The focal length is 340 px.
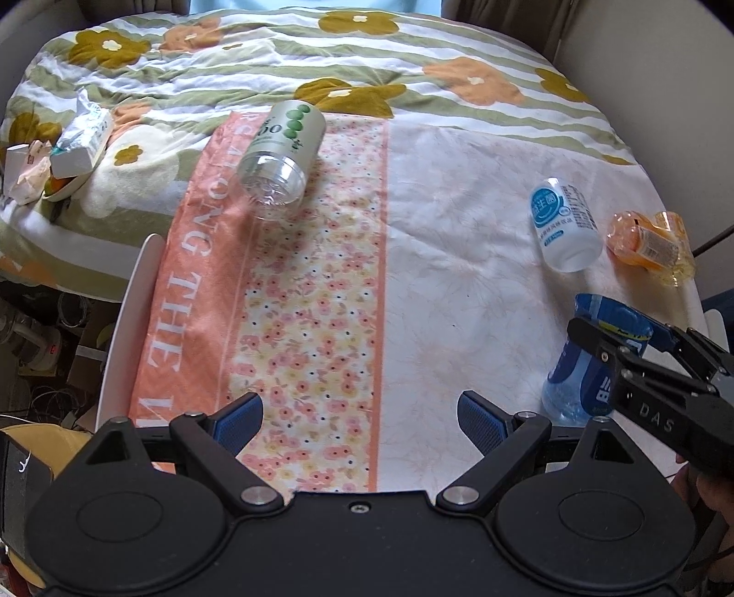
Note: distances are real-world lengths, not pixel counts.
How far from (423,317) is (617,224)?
256 mm

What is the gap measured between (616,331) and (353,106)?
644mm

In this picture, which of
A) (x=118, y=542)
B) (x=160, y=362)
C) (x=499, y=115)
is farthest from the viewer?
(x=499, y=115)

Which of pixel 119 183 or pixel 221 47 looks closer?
pixel 119 183

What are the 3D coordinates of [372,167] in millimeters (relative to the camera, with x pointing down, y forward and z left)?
(-150, 316, -12)

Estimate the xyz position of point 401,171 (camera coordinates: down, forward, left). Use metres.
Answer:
(-0.147, 0.316, -0.040)

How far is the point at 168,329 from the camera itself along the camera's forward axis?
23.2 cm

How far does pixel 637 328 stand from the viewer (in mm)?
174

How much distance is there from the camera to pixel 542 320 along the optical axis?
26.8 cm

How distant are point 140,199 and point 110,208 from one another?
0.073 meters

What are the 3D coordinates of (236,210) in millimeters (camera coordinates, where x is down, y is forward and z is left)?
(-98, 284, 112)

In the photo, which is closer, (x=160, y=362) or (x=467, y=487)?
(x=467, y=487)

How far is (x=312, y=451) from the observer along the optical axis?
0.218m

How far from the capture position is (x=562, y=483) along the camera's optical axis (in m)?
0.058

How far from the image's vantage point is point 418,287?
27.0 cm

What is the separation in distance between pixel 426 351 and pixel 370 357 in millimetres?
42

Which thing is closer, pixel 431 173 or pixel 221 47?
pixel 431 173

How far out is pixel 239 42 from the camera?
2.381 feet

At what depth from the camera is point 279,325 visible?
0.819 ft

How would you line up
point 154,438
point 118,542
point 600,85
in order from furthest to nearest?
point 600,85
point 154,438
point 118,542

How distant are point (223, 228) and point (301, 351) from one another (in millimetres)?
132

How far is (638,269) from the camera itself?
305mm

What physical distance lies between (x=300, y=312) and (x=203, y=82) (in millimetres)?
821
